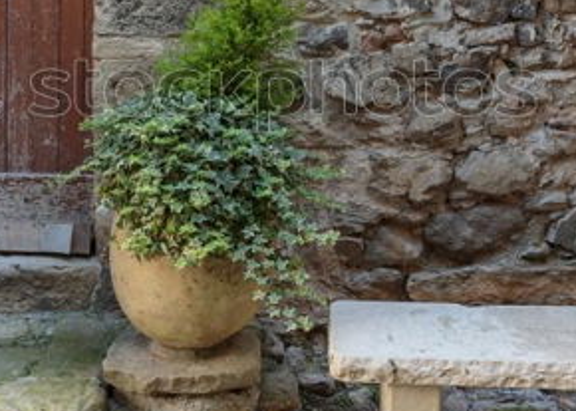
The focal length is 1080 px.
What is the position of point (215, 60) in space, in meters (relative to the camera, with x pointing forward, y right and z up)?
(3.07, -0.21, 0.41)

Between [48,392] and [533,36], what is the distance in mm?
1885

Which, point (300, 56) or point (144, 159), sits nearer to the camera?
point (144, 159)

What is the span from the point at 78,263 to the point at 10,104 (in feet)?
1.99

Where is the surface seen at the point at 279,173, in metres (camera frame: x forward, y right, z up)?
(2.99, -0.03, 0.09)

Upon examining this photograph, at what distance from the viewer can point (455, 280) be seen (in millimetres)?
3687

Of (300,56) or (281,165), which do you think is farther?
(300,56)

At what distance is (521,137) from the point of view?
3.63 meters

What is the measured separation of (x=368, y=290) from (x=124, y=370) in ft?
3.21

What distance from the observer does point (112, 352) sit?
10.3 feet

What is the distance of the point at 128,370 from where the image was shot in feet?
9.95

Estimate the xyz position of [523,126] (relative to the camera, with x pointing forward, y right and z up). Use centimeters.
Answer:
(361, 78, 27)

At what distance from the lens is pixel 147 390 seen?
9.92 ft

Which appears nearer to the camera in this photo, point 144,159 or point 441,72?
point 144,159

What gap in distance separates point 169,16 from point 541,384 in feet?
5.20

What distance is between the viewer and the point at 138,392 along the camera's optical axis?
3038mm

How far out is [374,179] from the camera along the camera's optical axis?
11.8 ft

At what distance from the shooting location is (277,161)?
296 cm

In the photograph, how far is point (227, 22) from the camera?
3013 mm

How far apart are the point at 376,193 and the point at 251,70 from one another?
0.74 meters

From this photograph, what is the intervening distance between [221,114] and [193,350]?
26.3 inches
